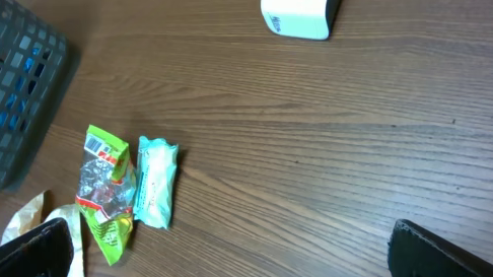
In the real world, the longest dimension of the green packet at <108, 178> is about 0.168 metres.
